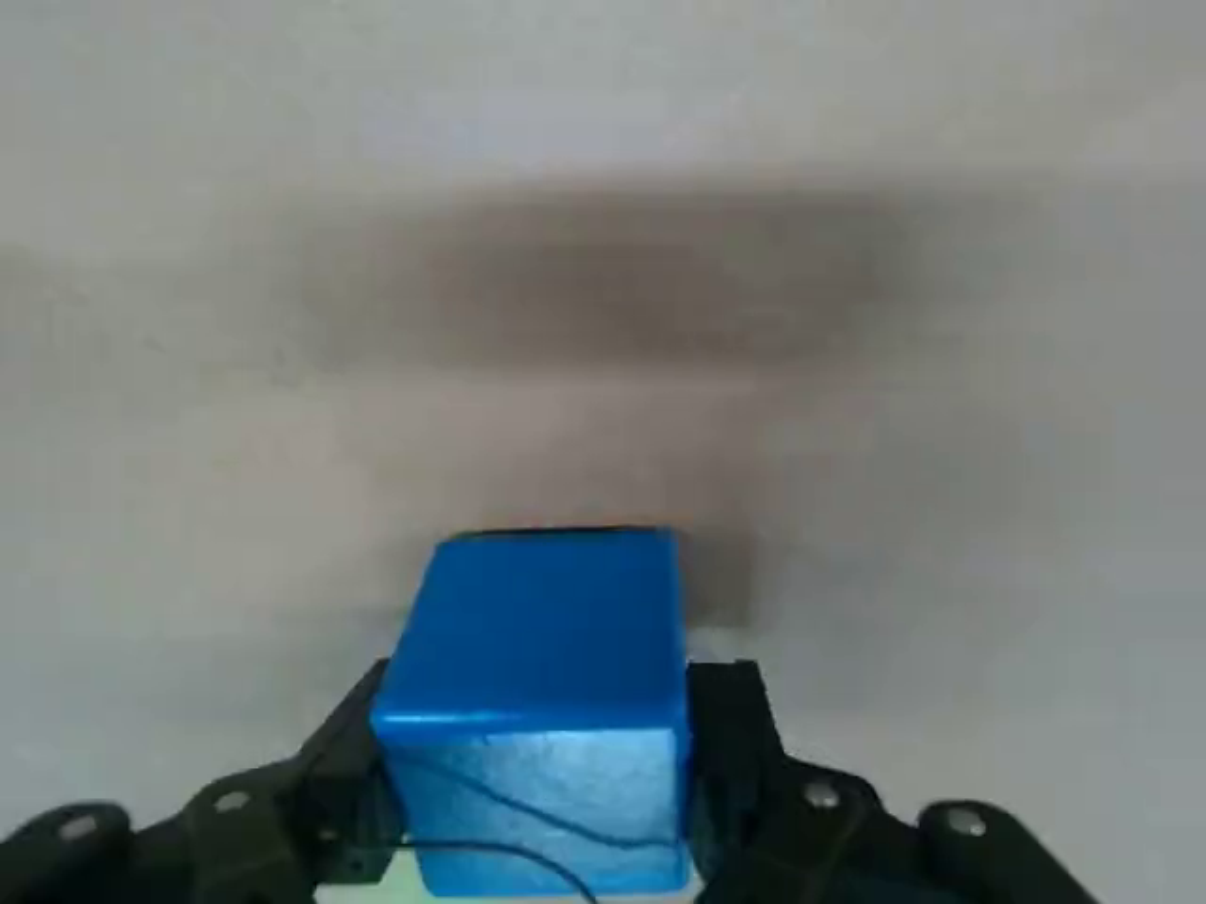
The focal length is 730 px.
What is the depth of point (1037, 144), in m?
0.120
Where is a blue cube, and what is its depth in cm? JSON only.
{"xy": [530, 707], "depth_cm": 11.1}
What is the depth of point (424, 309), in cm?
13.7
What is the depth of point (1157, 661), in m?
0.171
